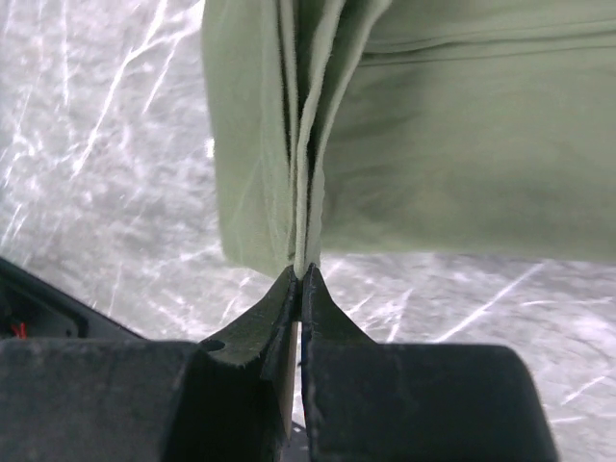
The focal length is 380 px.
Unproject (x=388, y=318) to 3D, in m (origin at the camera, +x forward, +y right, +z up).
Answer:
(0.254, 0.049, -0.060)

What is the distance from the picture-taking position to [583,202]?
20.5 centimetres

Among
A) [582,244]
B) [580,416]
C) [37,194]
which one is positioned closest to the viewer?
[582,244]

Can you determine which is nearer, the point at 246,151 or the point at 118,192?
the point at 246,151

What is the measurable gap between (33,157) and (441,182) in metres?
0.324

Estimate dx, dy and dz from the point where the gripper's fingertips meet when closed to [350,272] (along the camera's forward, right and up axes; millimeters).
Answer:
(104, 29, -11)

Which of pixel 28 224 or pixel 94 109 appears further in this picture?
pixel 28 224

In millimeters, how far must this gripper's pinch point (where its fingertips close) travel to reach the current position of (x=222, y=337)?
70

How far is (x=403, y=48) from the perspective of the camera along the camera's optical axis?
0.212m

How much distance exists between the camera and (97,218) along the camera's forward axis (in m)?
0.309

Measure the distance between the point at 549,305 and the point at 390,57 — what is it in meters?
0.172

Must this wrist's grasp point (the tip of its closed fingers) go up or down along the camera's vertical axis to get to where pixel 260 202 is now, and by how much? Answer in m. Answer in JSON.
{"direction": "up", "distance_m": 0.035}

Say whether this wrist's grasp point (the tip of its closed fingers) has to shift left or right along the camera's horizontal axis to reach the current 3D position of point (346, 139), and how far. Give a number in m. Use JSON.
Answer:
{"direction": "right", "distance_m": 0.024}

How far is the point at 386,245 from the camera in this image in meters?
0.239

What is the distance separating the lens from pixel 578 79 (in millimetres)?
192

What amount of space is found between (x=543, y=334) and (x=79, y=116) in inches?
14.05

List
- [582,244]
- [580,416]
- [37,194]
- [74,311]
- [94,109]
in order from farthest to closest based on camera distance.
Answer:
1. [74,311]
2. [37,194]
3. [94,109]
4. [580,416]
5. [582,244]

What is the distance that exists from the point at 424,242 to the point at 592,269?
0.092 metres

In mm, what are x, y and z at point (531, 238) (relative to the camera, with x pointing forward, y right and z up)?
(214, 123, -5)

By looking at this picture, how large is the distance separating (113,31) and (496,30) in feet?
0.804

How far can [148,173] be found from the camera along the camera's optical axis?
28.2cm

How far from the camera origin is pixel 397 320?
252 mm

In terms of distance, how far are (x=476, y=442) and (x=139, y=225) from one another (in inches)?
12.20

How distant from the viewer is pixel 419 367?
0.032 m

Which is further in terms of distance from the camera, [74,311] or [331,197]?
[74,311]

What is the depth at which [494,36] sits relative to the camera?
0.198 metres

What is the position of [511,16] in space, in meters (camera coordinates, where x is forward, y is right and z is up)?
(0.188, 0.099, 0.107)
